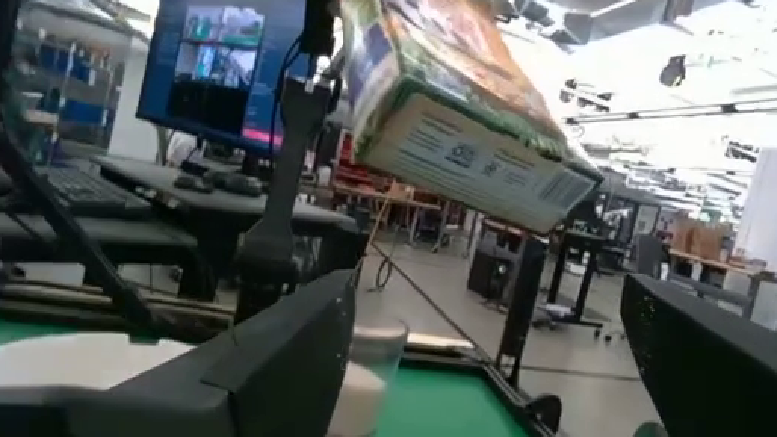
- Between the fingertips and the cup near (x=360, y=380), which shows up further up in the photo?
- the fingertips
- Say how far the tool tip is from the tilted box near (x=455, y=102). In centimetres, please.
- 18 cm
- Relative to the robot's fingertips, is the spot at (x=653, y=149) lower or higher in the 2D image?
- higher
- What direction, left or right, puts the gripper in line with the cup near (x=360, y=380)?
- left
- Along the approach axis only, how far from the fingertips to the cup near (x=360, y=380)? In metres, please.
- 0.27 m
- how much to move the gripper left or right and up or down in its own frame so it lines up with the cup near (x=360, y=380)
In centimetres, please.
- left: 9 cm, down: 25 cm
